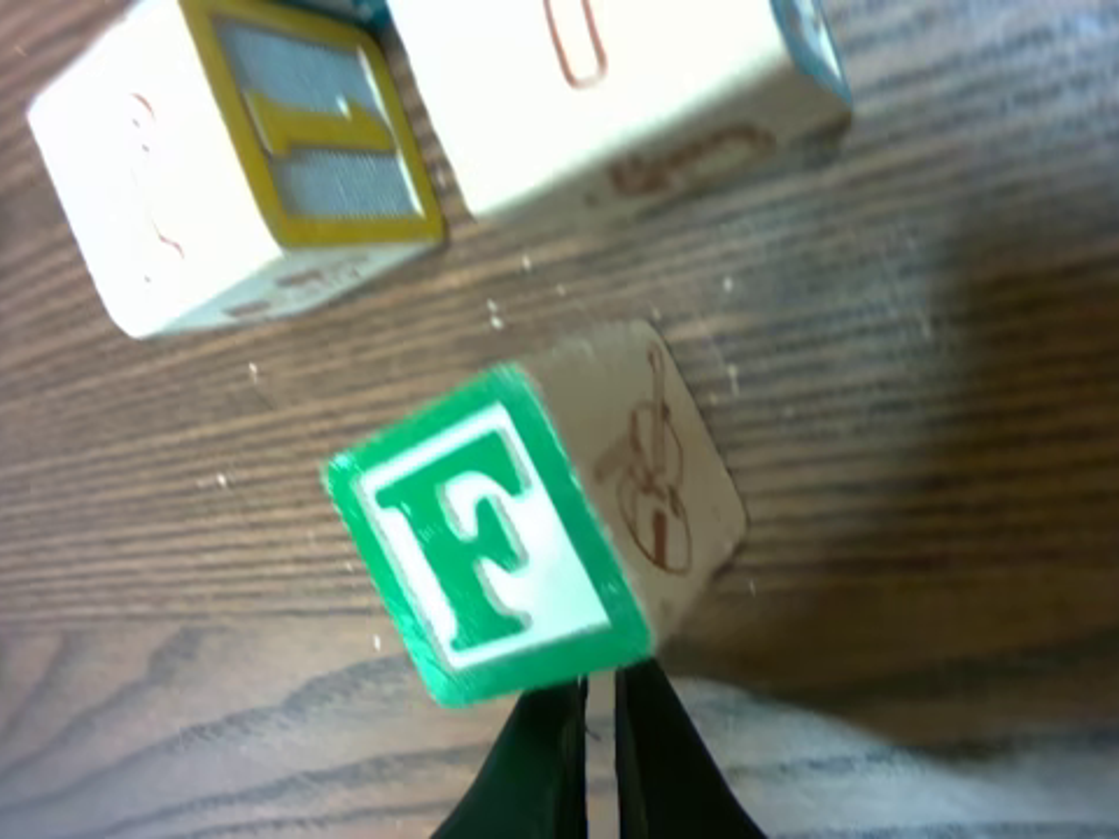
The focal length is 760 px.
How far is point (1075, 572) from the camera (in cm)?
8.1
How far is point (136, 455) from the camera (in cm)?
14.7
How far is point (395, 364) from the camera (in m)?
0.11
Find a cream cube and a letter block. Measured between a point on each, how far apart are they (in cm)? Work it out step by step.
Cream cube: at (220, 127), depth ≈ 7.7 cm
Letter block: at (542, 504), depth ≈ 7.0 cm
Difference in the image plane ≈ 5.1 cm
Depth difference = 7.7 - 7.0 = 0.7 cm
Distance = √(difference in the image plane² + depth difference²) = √(5.1² + 0.7²) = 5.1 cm
